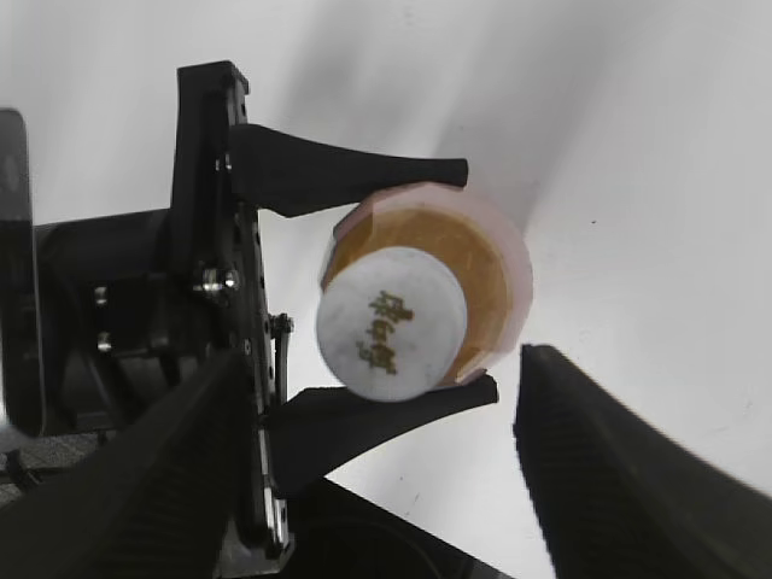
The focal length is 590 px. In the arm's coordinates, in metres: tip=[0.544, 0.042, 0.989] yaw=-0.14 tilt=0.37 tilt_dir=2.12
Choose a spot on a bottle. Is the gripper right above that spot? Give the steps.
Bottle: at (427, 278)
Going straight down, the gripper lands at: (382, 391)
Offset right in the image ~ 0.009 m
Offset up in the image ~ 0.023 m
Image right, in the arm's axes = (cos(yaw), sin(yaw)) = (cos(-0.14), sin(-0.14)) = (0.990, -0.140)
Image up, in the arm's axes = (-sin(yaw), cos(yaw)) = (0.140, 0.990)
Move = offset right * image right + offset up * image up = 0.009 * (0.990, -0.140) + 0.023 * (0.140, 0.990) = (0.012, 0.022) m
Goal = tip + move = (0.544, 0.042) + (0.012, 0.022) = (0.556, 0.064) m
Length of the move = sqrt(0.012**2 + 0.022**2) = 0.025 m
Lined up (within 0.02 m)? 0.025 >= 0.02, so no
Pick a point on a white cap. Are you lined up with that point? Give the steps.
White cap: at (392, 310)
Going straight down, the gripper lands at: (382, 391)
Offset right in the image ~ 0.003 m
Offset up in the image ~ 0.018 m
Image right, in the arm's axes = (cos(yaw), sin(yaw)) = (cos(-0.14), sin(-0.14)) = (0.990, -0.140)
Image up, in the arm's axes = (-sin(yaw), cos(yaw)) = (0.140, 0.990)
Move = offset right * image right + offset up * image up = 0.003 * (0.990, -0.140) + 0.018 * (0.140, 0.990) = (0.005, 0.017) m
Goal = tip + move = (0.544, 0.042) + (0.005, 0.017) = (0.549, 0.059) m
Length of the move = sqrt(0.005**2 + 0.017**2) = 0.018 m
Lined up (within 0.02 m)? 0.018 < 0.02, so yes
